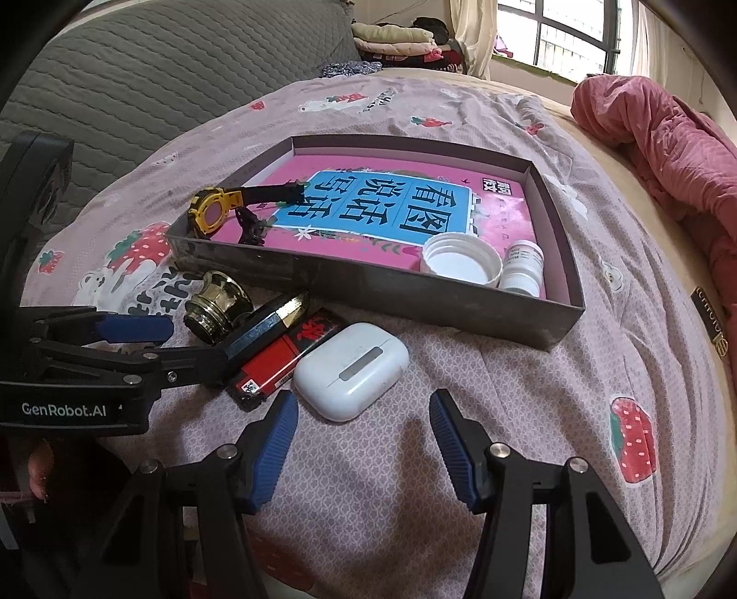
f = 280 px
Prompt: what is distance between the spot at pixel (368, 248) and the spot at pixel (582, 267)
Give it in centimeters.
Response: 18.3cm

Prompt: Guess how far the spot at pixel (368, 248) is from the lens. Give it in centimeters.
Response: 19.3cm

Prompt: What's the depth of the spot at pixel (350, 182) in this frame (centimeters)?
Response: 25.8cm

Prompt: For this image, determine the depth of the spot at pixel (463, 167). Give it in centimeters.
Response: 27.3cm

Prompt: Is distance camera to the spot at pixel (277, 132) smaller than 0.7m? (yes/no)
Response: yes

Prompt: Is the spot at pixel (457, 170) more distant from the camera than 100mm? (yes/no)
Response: yes

